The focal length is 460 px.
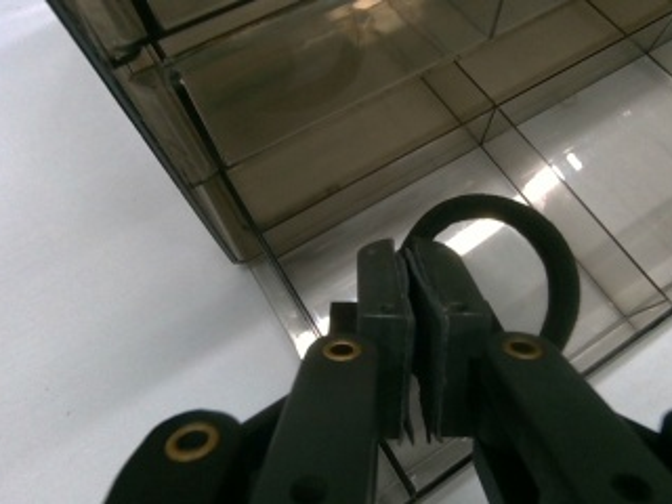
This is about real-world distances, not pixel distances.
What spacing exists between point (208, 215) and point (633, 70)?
14.9 cm

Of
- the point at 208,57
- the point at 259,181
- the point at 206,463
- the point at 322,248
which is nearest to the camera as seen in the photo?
the point at 206,463

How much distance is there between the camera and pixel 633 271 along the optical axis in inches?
4.86

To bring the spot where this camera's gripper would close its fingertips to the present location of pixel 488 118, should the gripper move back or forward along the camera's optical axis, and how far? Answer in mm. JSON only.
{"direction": "forward", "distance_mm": 23}

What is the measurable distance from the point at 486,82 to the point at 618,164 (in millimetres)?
53

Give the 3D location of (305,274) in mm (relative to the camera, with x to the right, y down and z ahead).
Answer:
(-8, 6, 129)

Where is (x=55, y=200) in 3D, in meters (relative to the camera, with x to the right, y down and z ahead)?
(-0.087, -0.016, 0.145)

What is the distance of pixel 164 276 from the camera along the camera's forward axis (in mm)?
132

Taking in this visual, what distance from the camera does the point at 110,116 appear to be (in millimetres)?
157

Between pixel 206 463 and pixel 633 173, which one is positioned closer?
pixel 206 463

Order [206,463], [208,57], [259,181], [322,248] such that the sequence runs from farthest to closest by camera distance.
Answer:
[322,248] → [259,181] → [208,57] → [206,463]

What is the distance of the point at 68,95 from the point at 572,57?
168 mm

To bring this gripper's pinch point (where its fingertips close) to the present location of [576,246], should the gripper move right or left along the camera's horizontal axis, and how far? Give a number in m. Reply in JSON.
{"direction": "right", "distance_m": 0.054}

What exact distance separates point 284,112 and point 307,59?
0.039 feet

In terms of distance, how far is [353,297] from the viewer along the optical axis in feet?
0.412

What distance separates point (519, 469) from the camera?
0.061 metres

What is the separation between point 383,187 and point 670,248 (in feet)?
0.277

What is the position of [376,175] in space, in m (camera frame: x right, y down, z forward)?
(0.012, -0.022, 0.130)

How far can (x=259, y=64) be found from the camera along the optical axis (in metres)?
0.080

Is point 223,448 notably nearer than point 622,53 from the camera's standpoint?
Yes

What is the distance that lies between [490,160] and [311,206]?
5.9 cm

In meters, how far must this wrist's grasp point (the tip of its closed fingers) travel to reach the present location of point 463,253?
0.028

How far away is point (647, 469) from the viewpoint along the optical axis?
0.044 metres

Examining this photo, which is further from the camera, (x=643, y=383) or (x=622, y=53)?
(x=622, y=53)

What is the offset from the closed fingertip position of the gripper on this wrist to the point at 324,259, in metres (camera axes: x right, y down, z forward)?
(-0.018, -0.005, 0.018)

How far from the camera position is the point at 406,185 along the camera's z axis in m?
0.139

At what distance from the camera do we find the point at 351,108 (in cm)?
10.3
